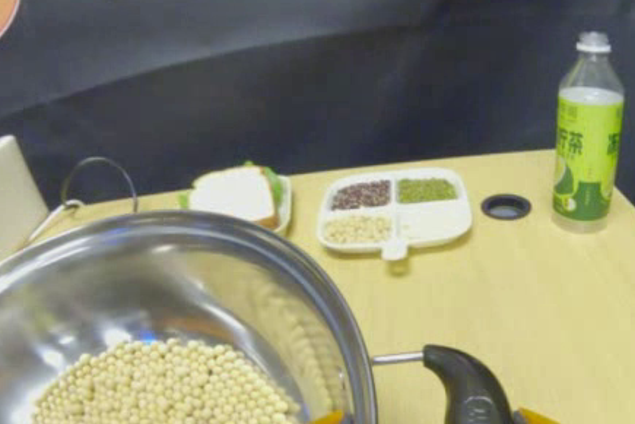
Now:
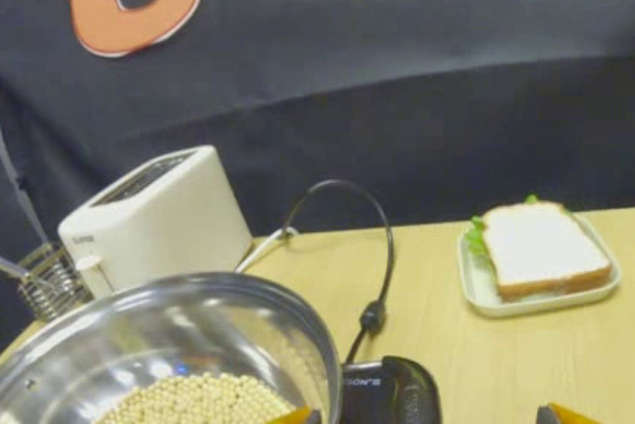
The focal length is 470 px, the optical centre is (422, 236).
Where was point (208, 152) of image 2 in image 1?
[8, 140]
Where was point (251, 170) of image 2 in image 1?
[52, 153]
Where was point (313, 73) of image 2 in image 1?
[95, 68]
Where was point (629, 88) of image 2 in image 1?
[358, 62]
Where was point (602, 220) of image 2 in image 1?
[304, 180]
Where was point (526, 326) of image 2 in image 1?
hidden
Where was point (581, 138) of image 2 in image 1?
[314, 110]
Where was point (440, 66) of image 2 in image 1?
[191, 55]
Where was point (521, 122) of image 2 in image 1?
[259, 99]
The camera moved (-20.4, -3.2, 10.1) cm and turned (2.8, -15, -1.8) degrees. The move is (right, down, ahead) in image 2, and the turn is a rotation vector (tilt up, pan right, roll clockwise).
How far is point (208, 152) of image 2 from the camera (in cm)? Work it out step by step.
Match in image 1: (8, 140)
Lens distortion: too large to triangulate
Estimated depth: about 53.9 cm
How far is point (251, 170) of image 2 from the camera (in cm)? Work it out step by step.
Match in image 1: (52, 153)
Lens distortion: too large to triangulate
Estimated depth: about 72.1 cm
